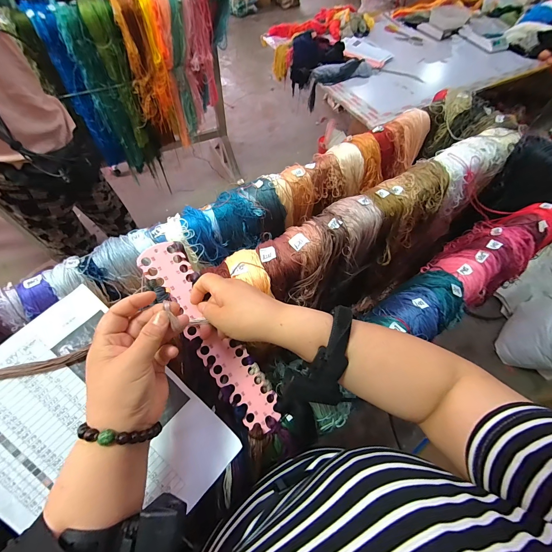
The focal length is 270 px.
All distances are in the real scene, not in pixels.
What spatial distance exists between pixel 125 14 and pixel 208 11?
363 mm

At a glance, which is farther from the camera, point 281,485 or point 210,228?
point 210,228

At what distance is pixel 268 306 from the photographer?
12.27 inches

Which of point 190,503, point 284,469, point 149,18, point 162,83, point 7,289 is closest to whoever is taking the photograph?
point 190,503

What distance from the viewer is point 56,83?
43.64 inches

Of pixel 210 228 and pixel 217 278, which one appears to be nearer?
pixel 217 278

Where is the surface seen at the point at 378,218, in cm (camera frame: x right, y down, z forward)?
(18.9, -10.5, 49.6)

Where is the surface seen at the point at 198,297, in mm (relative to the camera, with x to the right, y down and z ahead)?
(-104, 28, 363)

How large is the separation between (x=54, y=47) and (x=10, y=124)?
0.546m

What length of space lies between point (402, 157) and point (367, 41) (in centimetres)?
202.4

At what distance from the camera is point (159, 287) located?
0.357m

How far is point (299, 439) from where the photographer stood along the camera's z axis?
37.8 centimetres

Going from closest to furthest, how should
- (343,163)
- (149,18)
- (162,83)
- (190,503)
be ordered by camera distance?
(190,503)
(343,163)
(149,18)
(162,83)

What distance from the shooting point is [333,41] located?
203.4 centimetres

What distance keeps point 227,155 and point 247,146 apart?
460 millimetres

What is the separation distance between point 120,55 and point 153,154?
503 millimetres

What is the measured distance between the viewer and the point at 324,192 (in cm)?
64.4

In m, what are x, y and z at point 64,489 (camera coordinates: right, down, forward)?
(-0.164, 0.166, 0.210)

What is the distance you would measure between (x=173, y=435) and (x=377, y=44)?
110.77 inches

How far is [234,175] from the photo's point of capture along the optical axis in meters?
2.032

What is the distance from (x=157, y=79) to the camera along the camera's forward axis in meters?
1.288

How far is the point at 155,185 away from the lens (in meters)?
1.802
